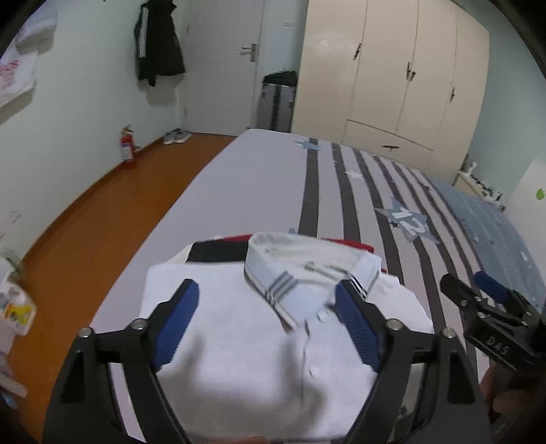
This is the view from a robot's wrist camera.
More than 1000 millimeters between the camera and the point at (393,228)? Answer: No.
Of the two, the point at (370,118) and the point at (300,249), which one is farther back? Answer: The point at (370,118).
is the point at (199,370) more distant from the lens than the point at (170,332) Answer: Yes.
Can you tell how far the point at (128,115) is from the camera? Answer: 1323 millimeters.
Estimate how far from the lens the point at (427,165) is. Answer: 1369 millimeters.
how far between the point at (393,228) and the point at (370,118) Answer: 1240 millimeters.
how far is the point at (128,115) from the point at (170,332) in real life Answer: 1972 millimeters.
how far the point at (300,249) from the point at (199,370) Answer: 181 millimeters.
